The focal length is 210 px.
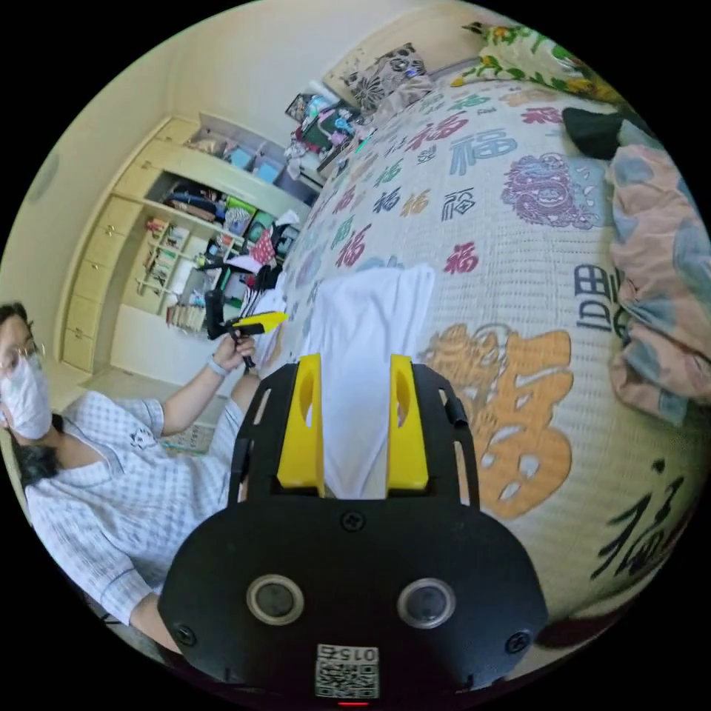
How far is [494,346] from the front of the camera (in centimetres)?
16.0

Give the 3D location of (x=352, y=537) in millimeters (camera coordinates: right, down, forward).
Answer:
(0, 43, 41)

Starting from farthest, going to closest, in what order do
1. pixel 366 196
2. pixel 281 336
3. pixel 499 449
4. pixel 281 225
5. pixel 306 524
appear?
1. pixel 281 225
2. pixel 281 336
3. pixel 366 196
4. pixel 499 449
5. pixel 306 524

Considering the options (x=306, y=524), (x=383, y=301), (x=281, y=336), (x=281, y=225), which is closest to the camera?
(x=306, y=524)

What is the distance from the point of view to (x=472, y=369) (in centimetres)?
17.1

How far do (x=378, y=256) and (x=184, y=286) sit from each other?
2966 mm

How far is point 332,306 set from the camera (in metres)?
0.393

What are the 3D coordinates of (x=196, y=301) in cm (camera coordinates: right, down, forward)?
(-194.1, -74.4, 209.4)

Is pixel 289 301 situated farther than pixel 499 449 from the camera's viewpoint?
Yes

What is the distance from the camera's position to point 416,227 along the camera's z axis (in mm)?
277

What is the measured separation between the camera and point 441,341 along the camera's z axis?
204 millimetres

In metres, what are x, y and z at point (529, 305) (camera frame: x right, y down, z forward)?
(0.155, -0.049, 0.140)

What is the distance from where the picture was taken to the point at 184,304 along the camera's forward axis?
2100 mm

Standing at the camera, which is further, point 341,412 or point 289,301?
point 289,301

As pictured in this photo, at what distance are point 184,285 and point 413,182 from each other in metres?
3.024

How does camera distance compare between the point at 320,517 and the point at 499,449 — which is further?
the point at 499,449

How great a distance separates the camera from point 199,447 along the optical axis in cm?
144.8

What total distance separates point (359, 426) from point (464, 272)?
22.4cm

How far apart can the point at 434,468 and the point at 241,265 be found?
157.5cm

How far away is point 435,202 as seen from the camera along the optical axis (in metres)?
0.255

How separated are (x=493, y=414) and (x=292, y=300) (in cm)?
64.0

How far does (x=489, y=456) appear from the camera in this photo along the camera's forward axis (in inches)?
5.41

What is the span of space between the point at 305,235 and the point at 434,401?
97.8 cm
